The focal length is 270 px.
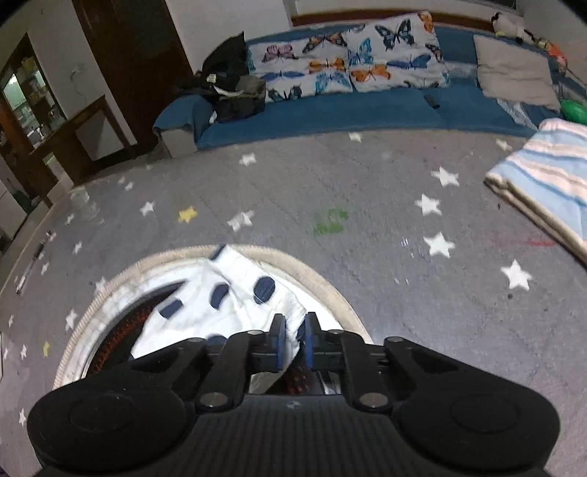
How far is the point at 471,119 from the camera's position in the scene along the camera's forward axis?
3.011 feet

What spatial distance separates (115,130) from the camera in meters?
1.99

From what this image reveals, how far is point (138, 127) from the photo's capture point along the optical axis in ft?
6.67

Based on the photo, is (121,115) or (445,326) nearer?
(445,326)

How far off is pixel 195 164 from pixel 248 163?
0.303ft

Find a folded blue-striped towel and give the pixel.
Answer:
[547,184]

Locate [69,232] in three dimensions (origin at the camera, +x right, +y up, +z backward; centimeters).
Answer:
(-38.5, 4.0, -34.8)

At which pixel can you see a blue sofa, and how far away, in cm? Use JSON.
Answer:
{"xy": [367, 110], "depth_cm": 105.5}

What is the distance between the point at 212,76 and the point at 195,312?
144.9cm

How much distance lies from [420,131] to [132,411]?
0.37 meters

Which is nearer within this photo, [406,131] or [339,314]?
[339,314]

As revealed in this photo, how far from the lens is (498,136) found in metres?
0.27

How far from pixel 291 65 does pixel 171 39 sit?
1.02 meters

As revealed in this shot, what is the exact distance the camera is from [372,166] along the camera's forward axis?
10.44 inches

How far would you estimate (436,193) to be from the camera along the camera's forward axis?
0.22 metres

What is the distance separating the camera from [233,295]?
0.17 meters

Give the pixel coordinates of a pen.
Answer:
(28,272)

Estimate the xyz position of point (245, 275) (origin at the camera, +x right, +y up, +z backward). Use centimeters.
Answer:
(-3.2, -1.3, -17.5)

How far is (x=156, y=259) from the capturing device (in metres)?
0.25
